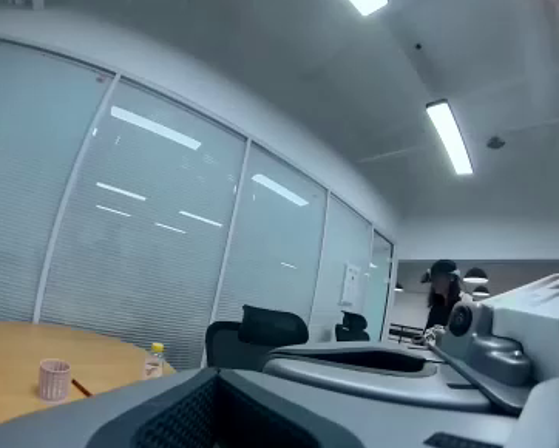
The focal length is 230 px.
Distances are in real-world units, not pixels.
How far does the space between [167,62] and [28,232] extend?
62.62 inches

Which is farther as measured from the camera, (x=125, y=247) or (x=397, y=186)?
(x=397, y=186)

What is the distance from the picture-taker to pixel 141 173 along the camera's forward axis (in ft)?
4.292

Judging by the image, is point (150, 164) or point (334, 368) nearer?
point (334, 368)

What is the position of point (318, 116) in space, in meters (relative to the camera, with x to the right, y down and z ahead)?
(0.504, -1.290, 2.812)

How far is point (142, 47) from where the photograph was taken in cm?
140.4

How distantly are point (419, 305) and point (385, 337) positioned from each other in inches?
48.15

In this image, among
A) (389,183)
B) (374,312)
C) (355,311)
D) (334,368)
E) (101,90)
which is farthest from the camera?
(389,183)

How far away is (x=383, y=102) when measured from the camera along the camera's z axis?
2.857 m

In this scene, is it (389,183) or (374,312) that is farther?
(389,183)

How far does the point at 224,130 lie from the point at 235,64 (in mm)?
805

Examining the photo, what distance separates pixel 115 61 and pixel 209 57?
839 mm

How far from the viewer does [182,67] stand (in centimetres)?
163.6

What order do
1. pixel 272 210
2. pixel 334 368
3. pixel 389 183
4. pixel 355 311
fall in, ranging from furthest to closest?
pixel 389 183 → pixel 355 311 → pixel 272 210 → pixel 334 368

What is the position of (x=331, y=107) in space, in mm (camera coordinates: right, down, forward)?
(701, -1495, 2980)

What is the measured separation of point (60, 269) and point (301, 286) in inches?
77.20

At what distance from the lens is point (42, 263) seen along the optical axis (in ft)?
2.717

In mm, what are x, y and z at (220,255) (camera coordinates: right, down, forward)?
(-424, 227, 1634)

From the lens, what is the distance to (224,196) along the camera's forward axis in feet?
5.675

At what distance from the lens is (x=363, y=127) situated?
3283mm

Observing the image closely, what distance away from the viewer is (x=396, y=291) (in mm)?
4613

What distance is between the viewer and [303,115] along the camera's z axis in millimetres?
2609

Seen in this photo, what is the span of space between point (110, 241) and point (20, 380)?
3.058 feet
